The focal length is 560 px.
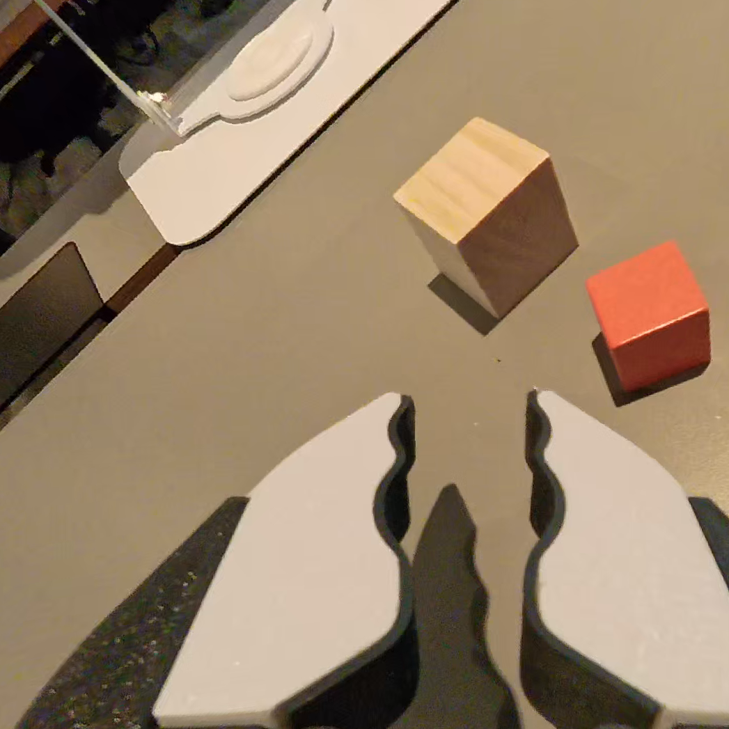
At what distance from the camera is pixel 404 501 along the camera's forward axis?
4.02 inches

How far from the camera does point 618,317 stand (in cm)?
14.1

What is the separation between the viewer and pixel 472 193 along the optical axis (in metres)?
0.177

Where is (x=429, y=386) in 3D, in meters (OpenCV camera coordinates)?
(0.025, 0.009, 0.198)

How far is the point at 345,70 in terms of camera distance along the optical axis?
1.107 ft

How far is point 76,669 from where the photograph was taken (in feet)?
0.231

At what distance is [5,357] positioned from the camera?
388mm

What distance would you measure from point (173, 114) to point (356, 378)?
11.50 inches

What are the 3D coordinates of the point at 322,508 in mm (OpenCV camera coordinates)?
(-6, 24, 93)

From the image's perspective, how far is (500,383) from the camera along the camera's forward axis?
0.182m

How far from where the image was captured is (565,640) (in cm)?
6.3

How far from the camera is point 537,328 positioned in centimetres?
18.5

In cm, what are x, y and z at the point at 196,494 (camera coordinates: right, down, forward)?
(-6.4, 5.4, 23.5)
